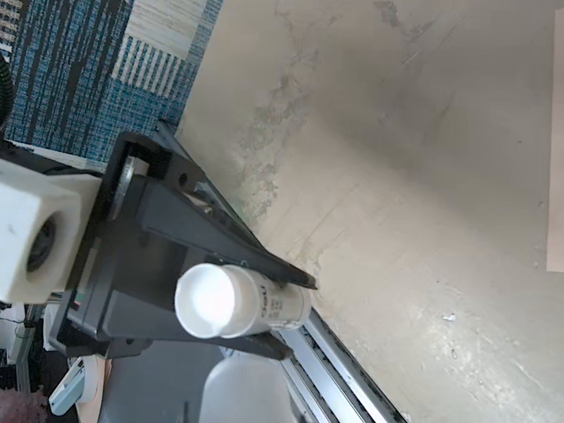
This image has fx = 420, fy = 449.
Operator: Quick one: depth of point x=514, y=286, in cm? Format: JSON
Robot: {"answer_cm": 28.8}
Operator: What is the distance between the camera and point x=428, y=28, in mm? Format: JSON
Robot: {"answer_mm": 363}
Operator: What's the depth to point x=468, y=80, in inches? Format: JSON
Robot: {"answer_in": 13.0}
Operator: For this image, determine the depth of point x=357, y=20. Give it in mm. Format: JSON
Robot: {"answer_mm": 425}
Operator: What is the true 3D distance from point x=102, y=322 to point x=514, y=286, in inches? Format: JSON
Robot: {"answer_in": 10.1}
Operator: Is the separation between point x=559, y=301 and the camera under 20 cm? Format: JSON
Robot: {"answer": false}
